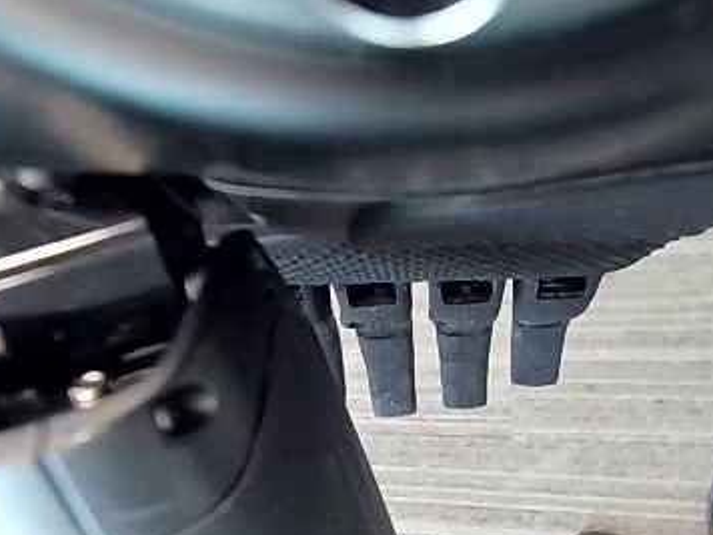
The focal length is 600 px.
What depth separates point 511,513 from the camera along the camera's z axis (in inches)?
25.16

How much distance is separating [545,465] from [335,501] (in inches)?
25.04

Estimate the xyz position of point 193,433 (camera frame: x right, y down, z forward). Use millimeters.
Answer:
(-14, 15, 54)

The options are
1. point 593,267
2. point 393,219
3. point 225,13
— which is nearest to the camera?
point 225,13

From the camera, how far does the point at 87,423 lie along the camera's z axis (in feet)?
0.167

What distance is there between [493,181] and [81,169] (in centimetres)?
3.7

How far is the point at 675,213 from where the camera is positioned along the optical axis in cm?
6.6

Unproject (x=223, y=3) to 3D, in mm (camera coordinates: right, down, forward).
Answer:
(-9, -19, 47)

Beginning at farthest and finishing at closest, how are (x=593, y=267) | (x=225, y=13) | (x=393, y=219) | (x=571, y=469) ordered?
(x=571, y=469) → (x=593, y=267) → (x=393, y=219) → (x=225, y=13)

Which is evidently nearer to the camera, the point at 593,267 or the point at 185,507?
the point at 185,507

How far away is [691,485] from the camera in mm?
577

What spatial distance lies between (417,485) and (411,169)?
2.260 ft

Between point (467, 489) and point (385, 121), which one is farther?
point (467, 489)

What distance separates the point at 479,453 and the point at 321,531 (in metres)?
0.647

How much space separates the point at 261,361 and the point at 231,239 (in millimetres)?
15

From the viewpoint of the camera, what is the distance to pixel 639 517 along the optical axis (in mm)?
586

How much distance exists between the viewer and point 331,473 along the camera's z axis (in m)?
0.068

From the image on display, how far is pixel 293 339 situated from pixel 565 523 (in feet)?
2.135

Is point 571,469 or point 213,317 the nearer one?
point 213,317

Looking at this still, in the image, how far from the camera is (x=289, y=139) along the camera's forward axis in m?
0.055

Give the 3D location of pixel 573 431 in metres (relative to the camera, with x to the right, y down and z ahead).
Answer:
(0.239, 0.181, 0.631)

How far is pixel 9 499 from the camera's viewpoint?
5.0 centimetres

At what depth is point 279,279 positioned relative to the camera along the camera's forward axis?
0.072 meters
